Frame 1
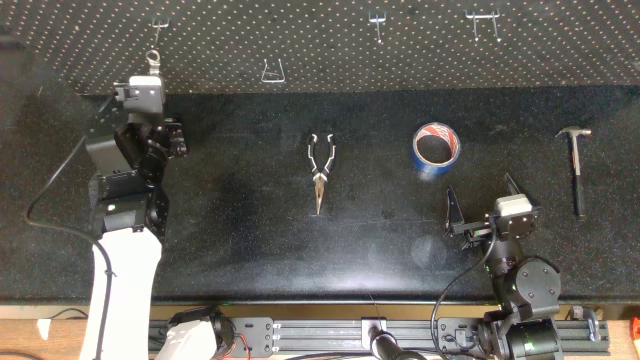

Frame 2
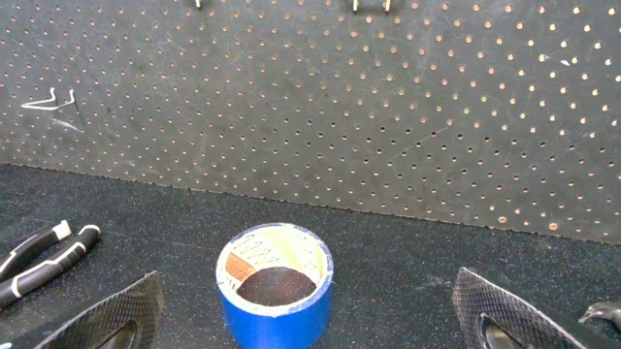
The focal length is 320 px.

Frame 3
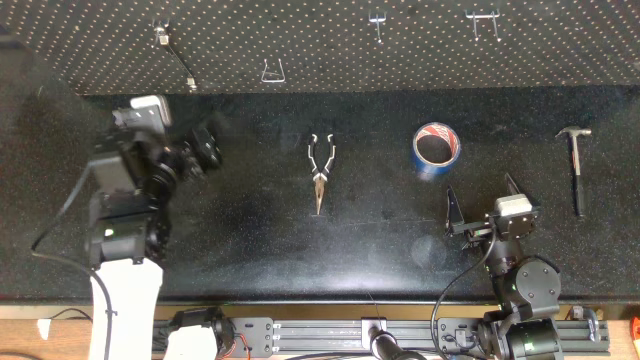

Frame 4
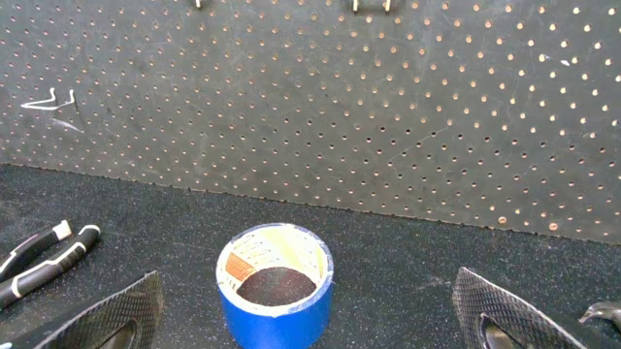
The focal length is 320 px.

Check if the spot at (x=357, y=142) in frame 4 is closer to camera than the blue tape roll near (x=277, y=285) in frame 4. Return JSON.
{"result": false}
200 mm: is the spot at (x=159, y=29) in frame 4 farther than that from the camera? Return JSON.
{"result": true}
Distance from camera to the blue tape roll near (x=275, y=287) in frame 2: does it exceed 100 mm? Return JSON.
{"result": true}
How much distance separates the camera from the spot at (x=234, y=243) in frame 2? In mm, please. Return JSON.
{"result_mm": 245}
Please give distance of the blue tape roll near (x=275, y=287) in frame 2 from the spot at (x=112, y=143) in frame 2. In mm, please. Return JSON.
{"result_mm": 315}
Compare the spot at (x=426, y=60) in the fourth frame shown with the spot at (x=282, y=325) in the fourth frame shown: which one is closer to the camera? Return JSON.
{"result": "spot at (x=282, y=325) in the fourth frame shown"}
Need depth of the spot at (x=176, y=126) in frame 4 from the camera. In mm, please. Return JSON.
{"result_mm": 388}
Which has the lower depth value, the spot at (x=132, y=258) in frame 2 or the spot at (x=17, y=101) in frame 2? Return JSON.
{"result": "spot at (x=132, y=258) in frame 2"}
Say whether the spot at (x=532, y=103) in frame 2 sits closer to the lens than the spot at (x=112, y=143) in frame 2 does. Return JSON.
{"result": true}
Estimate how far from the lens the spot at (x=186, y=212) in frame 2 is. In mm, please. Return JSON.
{"result_mm": 369}
